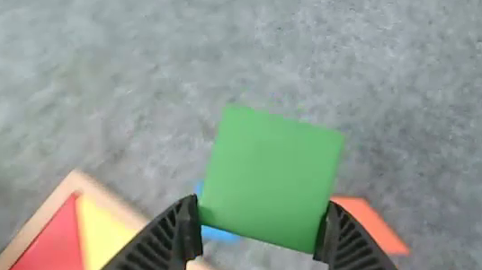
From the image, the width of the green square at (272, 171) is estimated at 36 millimeters.
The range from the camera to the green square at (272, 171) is 117 millimeters.
